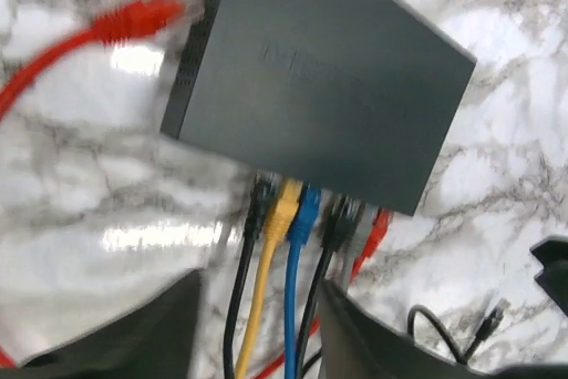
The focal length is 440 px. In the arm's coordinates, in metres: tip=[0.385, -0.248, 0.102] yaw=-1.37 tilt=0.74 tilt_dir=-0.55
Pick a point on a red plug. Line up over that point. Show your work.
Red plug: at (140, 16)
Going straight down, the gripper lands at: (174, 222)
Offset right in the image ≈ -0.012 m
Offset up in the image ≈ 0.090 m
Image right, in the arm's axes = (cos(yaw), sin(yaw)) = (cos(-1.37), sin(-1.37)) = (0.199, -0.980)
Image up, in the arm's axes = (-sin(yaw), cos(yaw)) = (0.980, 0.199)
Move = offset right · image right + offset up · image up = -0.012 · (0.199, -0.980) + 0.090 · (0.980, 0.199) = (0.086, 0.030) m
Target = tip + move = (0.385, -0.248) + (0.086, 0.030) = (0.471, -0.218) m
Length of the move = √(0.086² + 0.030²) = 0.091 m
Lined up to begin with (within 0.02 m)? 0.091 ≥ 0.02, so no
